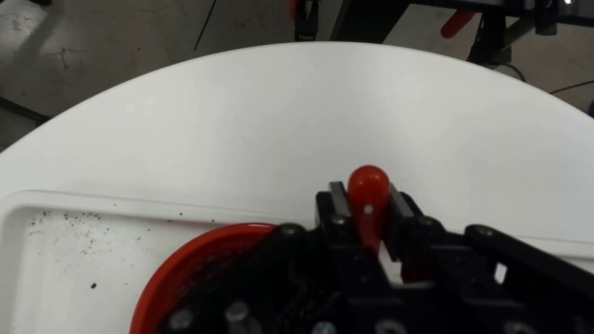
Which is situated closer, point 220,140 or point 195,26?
point 220,140

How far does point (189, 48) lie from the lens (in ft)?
3.378

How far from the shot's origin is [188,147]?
0.296 m

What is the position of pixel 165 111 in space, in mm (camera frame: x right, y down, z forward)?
(-113, -48, 295)

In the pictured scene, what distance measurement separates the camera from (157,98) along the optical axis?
29.5 cm

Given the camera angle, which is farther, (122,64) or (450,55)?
(450,55)

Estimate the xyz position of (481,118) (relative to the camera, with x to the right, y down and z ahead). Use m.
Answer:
(0.172, -0.046, 0.317)

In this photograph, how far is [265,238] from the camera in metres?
0.118

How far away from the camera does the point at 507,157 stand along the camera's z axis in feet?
1.039

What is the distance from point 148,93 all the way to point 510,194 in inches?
13.31

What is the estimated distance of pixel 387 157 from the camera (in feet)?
1.014

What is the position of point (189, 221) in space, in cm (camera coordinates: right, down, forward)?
(-8.2, 4.2, 26.2)

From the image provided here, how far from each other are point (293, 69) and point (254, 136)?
6.9 centimetres

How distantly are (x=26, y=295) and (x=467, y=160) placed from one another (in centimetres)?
38.9

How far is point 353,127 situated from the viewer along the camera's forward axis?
308 millimetres

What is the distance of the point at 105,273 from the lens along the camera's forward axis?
277 mm

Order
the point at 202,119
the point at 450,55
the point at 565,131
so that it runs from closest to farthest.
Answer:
the point at 202,119
the point at 565,131
the point at 450,55

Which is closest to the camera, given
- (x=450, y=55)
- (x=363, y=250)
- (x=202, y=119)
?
(x=363, y=250)

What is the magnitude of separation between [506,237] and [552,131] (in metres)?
0.270

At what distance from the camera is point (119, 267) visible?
10.96 inches

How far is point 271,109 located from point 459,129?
0.174 metres

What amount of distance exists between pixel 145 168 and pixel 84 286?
0.106 metres

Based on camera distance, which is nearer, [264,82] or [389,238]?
[389,238]
